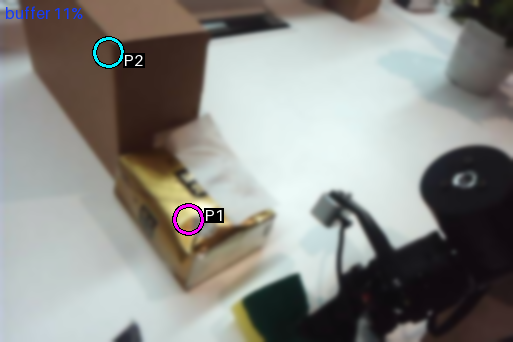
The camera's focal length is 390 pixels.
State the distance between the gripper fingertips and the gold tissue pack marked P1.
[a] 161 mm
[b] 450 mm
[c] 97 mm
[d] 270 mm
[d]
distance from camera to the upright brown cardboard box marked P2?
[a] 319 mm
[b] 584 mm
[a]
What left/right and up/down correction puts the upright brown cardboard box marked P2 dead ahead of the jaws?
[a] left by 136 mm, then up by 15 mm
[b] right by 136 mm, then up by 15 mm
[a]
